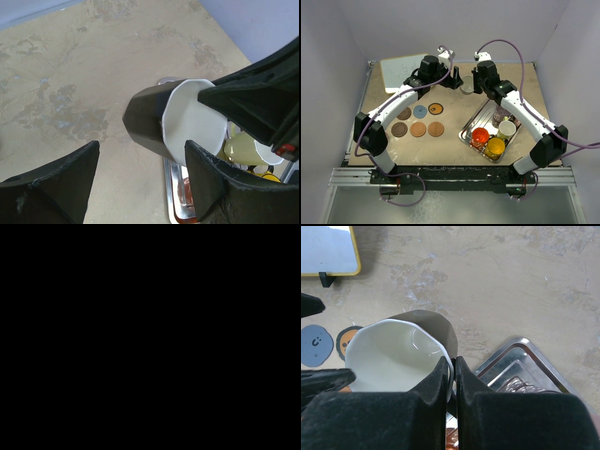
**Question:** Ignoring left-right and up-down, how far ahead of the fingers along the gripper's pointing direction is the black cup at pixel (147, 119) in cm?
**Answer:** Close to 2.8 cm.

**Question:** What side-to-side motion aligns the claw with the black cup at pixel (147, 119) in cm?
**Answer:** Something like 0.4 cm right.

